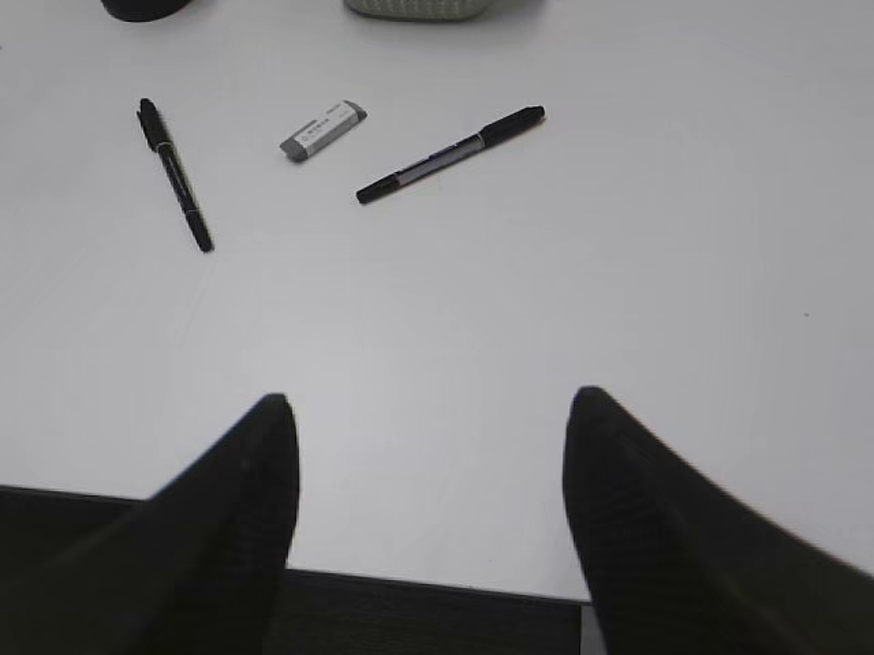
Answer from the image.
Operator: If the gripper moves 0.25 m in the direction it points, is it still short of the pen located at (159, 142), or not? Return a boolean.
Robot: true
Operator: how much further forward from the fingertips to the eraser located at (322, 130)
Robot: roughly 0.353 m
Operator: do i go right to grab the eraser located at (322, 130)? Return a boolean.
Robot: false
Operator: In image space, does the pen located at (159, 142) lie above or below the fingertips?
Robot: above
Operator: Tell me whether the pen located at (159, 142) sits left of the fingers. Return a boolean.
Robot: true
